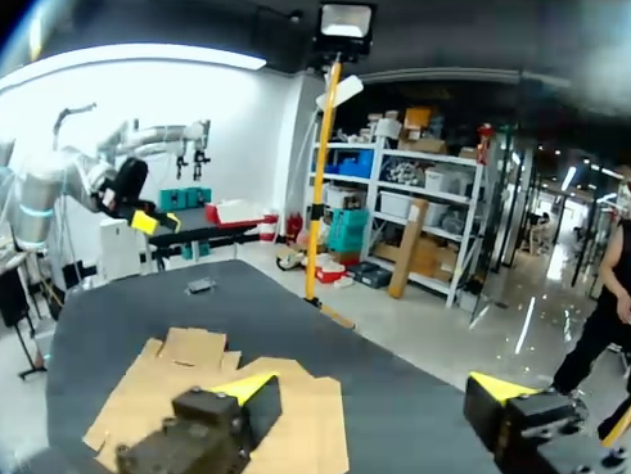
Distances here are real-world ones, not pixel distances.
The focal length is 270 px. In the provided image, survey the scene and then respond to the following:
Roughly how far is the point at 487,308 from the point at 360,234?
1624mm

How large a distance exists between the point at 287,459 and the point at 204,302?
0.477 meters

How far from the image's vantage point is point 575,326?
1.821m

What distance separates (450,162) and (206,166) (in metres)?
2.753

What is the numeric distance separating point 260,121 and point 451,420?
12.384ft

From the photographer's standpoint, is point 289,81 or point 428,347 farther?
point 289,81

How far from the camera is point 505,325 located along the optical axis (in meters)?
1.961

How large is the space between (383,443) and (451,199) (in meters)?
2.381

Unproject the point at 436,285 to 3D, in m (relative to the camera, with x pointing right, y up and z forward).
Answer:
(1.180, -0.469, 2.418)

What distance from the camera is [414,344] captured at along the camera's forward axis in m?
1.733

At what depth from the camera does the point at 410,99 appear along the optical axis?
363.7cm

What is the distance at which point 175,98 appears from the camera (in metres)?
2.572

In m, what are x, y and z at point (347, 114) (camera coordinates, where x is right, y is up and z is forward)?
(0.420, 1.932, 3.920)

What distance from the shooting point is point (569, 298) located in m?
2.592

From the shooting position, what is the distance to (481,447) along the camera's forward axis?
244 mm

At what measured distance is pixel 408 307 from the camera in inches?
89.50

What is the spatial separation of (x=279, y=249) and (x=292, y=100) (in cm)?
211.4

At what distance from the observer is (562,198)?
3550mm

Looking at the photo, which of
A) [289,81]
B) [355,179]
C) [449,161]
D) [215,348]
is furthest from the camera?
[289,81]

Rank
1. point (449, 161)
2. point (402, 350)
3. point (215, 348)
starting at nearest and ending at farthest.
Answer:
1. point (215, 348)
2. point (402, 350)
3. point (449, 161)

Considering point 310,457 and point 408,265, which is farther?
point 408,265

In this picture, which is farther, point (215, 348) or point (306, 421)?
point (215, 348)

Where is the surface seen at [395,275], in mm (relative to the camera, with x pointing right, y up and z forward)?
(757, -365, 2465)
